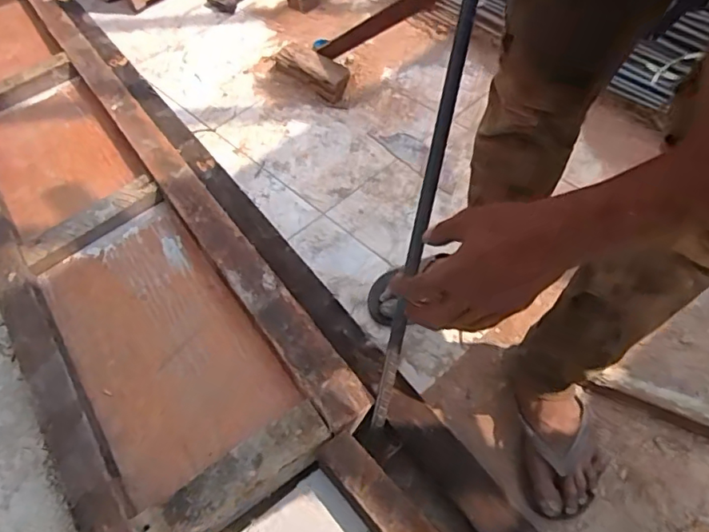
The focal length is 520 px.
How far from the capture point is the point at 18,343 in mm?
778

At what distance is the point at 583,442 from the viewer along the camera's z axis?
0.765 meters

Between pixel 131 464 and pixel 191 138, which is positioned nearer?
pixel 131 464

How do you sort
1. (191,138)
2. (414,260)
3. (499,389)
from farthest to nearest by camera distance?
1. (191,138)
2. (499,389)
3. (414,260)

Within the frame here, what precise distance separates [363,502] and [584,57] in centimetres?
53.5

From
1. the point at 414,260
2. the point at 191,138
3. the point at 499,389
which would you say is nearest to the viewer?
the point at 414,260

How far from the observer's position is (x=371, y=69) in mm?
1381

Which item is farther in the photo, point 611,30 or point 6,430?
point 6,430

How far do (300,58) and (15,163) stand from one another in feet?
2.347

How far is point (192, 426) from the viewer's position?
747 mm

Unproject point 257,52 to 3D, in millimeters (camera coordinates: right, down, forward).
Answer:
(-270, -589, 1431)

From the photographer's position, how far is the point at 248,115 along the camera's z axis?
1.275m

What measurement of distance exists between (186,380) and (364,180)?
0.569 metres

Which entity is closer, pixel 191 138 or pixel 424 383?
pixel 424 383

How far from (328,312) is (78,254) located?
0.501 m

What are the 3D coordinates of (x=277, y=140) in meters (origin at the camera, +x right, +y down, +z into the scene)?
(-0.182, -0.294, 1.216)

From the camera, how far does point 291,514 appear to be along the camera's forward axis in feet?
2.208

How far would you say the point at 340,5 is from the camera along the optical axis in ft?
5.067

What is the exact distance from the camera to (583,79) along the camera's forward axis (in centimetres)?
54.9

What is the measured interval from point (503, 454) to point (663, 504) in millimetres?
207

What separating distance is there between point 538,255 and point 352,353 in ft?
1.298

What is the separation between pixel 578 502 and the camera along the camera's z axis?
0.730 m

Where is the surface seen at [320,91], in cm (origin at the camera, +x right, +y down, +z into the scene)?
(-8.8, -42.6, 128.3)
